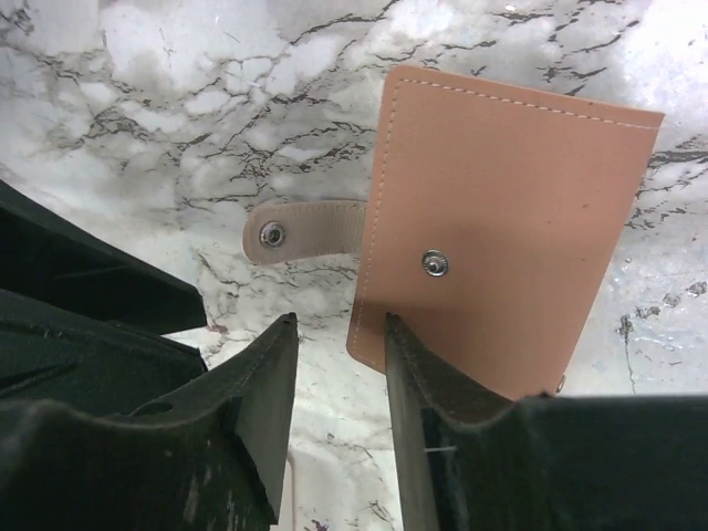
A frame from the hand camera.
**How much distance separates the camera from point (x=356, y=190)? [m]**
It's 0.169 meters away.

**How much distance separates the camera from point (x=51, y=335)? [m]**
It's 0.104 meters away.

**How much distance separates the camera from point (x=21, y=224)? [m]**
It's 0.126 meters away.

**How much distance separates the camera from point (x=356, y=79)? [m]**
It's 0.155 meters away.

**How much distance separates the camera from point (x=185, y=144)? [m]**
It's 0.196 meters away.

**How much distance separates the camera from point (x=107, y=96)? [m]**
It's 0.205 meters away.

